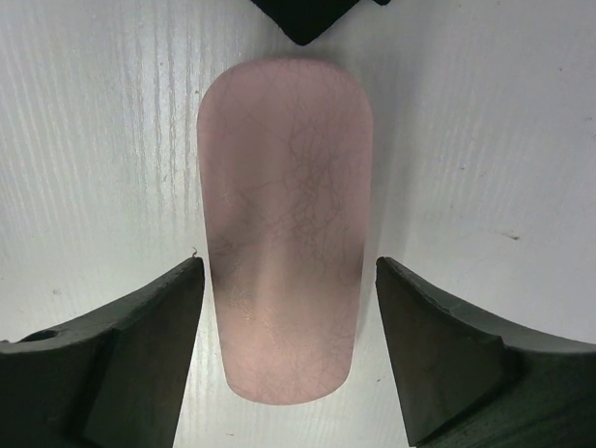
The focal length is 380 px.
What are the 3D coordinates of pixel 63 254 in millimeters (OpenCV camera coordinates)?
(-115, 15, 182)

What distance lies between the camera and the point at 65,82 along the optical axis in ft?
0.47

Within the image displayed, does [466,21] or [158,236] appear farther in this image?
[158,236]

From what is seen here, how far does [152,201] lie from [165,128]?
3.5cm

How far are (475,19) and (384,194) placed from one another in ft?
0.23

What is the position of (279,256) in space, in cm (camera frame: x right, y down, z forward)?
(-0.7, 1.2, 13.6)

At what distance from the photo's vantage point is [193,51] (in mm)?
139

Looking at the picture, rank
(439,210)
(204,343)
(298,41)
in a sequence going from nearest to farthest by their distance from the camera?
1. (298,41)
2. (439,210)
3. (204,343)

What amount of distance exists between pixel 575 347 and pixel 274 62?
0.11 metres

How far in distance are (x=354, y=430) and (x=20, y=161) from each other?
235 millimetres

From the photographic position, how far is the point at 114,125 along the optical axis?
5.98 inches

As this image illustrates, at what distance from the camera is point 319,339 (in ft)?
0.51

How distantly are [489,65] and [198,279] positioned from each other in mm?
133

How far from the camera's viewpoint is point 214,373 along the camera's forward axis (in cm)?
21.7

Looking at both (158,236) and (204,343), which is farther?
(204,343)

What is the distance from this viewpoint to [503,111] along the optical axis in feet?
0.48

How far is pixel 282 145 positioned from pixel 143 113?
0.07 m

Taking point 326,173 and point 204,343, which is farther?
point 204,343

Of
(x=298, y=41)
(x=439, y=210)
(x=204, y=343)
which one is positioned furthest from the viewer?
(x=204, y=343)

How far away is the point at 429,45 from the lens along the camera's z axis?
0.14m

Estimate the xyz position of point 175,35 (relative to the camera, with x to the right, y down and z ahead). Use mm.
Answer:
(-45, -69, 136)

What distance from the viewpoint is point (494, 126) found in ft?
0.49

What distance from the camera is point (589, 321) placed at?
0.19 meters
